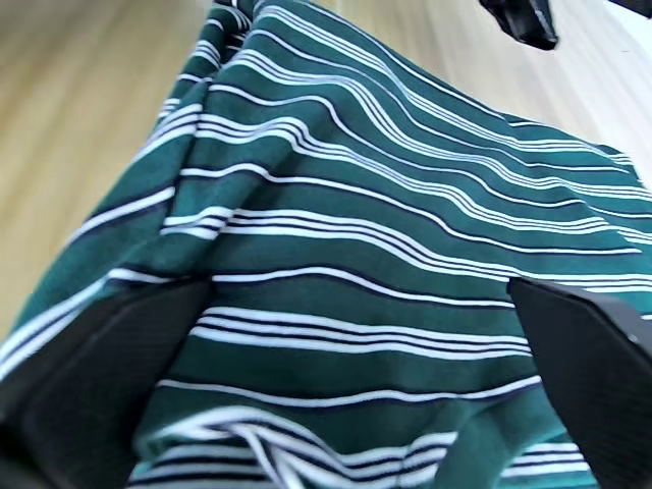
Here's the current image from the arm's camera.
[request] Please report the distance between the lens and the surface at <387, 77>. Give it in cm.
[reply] Approximately 18.6 centimetres
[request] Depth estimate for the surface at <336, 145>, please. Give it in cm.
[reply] Approximately 14.3 centimetres
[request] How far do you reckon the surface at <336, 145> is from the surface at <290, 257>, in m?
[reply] Approximately 0.062 metres
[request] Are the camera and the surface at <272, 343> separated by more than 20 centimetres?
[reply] No
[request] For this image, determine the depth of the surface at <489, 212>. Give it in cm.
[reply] Approximately 17.1 centimetres
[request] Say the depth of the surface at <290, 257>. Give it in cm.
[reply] Approximately 11.4 centimetres
